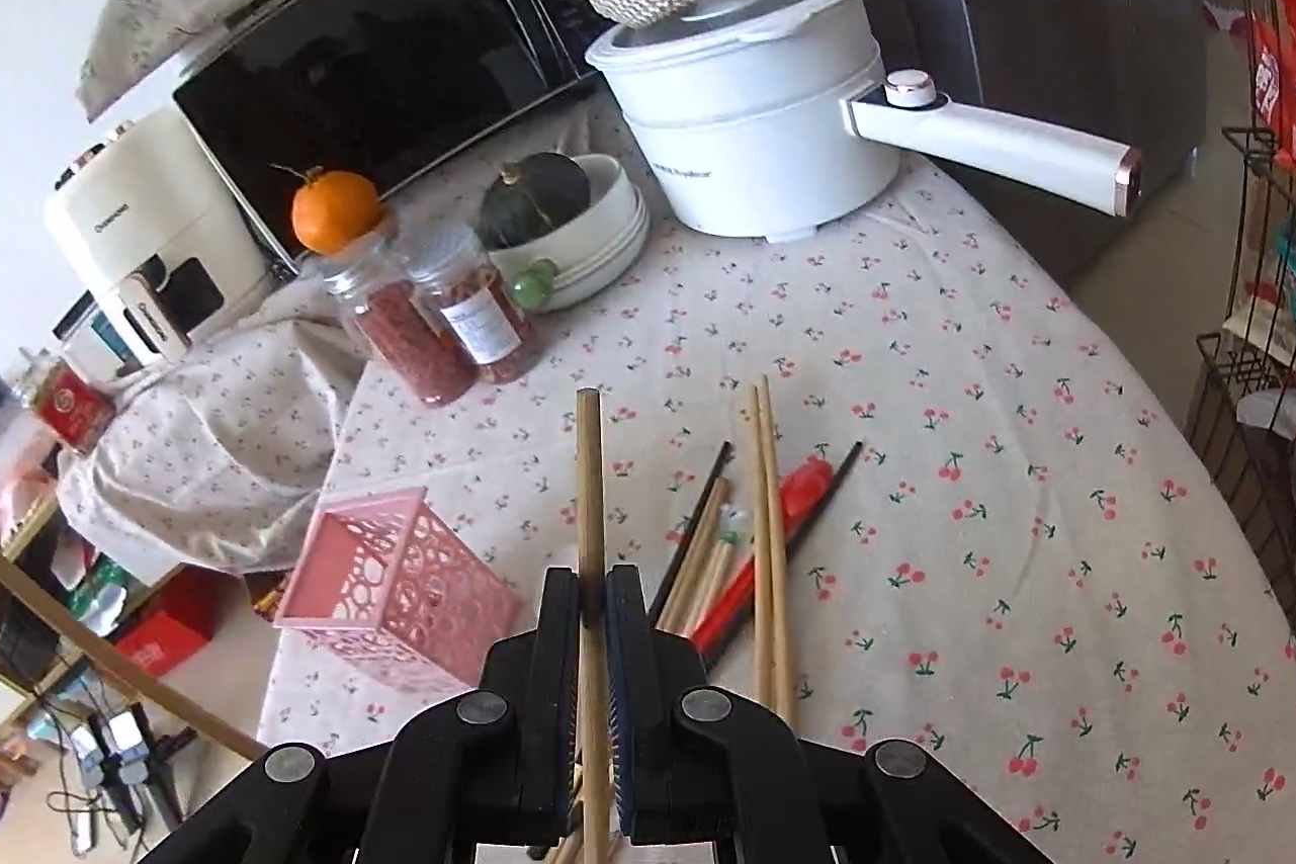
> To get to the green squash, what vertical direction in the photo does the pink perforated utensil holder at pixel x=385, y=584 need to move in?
Up.
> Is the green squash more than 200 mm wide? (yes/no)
No.
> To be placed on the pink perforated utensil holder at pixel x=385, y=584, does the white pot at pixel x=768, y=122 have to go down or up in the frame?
Down.
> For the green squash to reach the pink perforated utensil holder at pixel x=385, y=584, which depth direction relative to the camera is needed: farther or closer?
Closer.
